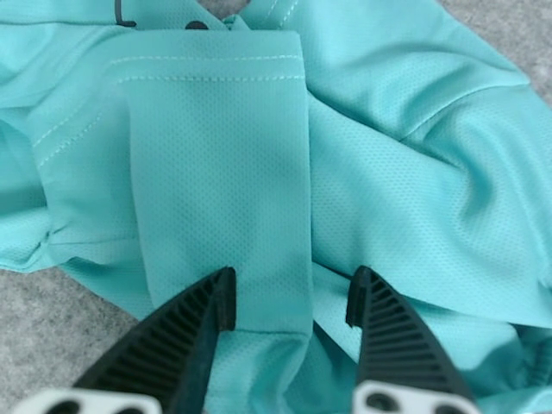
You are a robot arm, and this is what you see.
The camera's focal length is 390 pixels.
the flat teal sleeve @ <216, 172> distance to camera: 0.125 m.
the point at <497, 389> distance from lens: 0.133 m.
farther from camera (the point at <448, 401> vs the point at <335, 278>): The point at <335, 278>.
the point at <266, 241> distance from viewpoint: 0.126 m.
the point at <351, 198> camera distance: 0.135 m.
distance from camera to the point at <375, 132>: 0.134 m.
